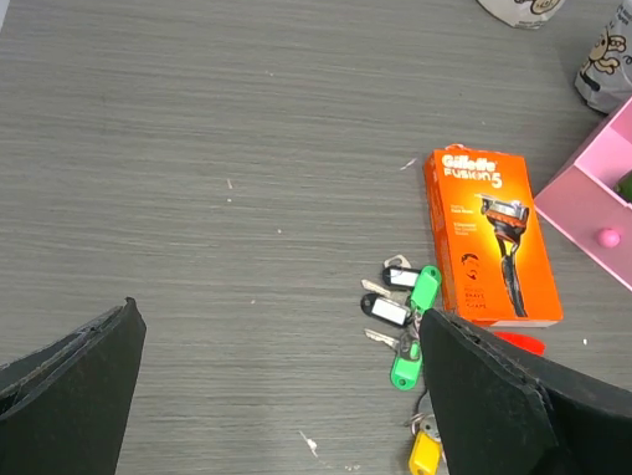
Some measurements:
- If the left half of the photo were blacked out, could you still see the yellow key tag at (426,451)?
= yes
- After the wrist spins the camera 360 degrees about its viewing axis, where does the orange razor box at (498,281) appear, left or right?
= right
